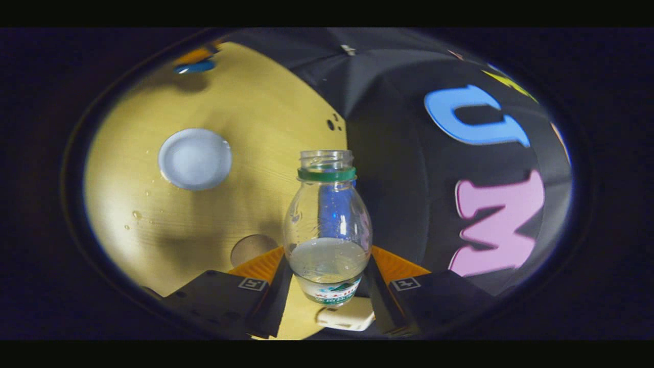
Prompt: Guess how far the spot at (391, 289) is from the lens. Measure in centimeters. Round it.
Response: The depth of the spot at (391, 289) is 7cm.

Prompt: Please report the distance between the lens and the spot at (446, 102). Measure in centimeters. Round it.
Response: The camera sees the spot at (446, 102) at a depth of 42cm.

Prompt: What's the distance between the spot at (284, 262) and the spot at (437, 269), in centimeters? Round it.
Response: The estimated distance from the spot at (437, 269) to the spot at (284, 262) is 50cm.

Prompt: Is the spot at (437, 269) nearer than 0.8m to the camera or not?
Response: yes

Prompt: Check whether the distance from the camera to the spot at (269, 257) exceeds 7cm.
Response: yes

